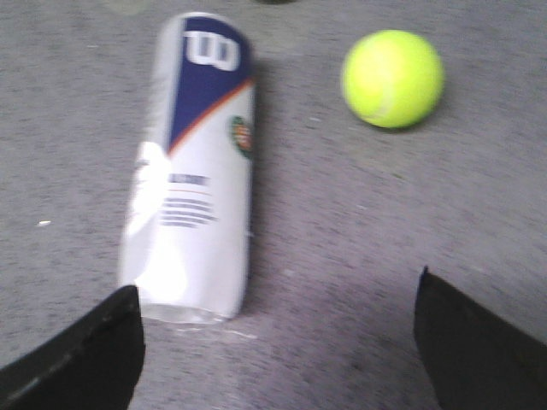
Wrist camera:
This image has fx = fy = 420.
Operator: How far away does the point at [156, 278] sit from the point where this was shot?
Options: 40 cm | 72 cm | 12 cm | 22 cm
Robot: 22 cm
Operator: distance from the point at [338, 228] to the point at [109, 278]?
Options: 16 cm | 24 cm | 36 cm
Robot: 16 cm
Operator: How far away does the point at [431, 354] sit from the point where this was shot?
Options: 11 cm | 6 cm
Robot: 11 cm
